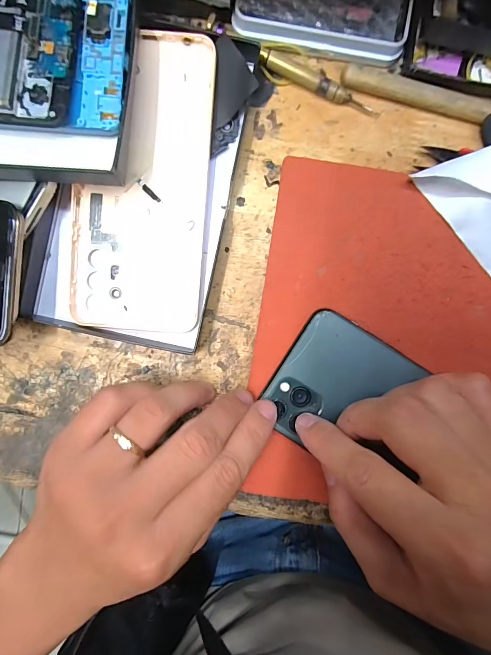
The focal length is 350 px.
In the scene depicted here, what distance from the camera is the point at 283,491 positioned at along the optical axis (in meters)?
0.21

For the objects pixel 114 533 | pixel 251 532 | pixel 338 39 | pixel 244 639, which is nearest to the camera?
pixel 114 533

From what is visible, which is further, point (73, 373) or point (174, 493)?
point (73, 373)

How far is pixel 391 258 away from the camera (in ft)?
0.68

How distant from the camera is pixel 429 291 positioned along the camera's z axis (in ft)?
0.68

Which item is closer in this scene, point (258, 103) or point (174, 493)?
point (174, 493)

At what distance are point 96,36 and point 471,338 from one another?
26.0cm

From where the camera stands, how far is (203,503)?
0.500 feet

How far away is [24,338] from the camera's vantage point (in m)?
0.21

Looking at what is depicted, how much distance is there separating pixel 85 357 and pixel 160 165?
0.12 meters

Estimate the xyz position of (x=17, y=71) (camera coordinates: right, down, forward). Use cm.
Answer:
(-11.0, -12.3, 16.8)

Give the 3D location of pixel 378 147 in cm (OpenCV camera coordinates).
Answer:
(8.0, -10.7, 21.0)

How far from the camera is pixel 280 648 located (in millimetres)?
264

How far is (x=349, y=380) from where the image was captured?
0.650ft

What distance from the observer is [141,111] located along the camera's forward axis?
0.646ft

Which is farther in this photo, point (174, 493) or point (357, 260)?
point (357, 260)

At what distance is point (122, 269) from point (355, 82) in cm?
17.2

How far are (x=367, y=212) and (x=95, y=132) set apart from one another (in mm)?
154

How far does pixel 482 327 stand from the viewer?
0.683 feet

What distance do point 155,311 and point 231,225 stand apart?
69 mm

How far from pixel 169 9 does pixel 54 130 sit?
103 millimetres

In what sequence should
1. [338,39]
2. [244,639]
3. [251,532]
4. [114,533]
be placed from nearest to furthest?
[114,533] < [338,39] < [244,639] < [251,532]

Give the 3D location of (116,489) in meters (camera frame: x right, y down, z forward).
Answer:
(-0.055, 0.069, 0.147)
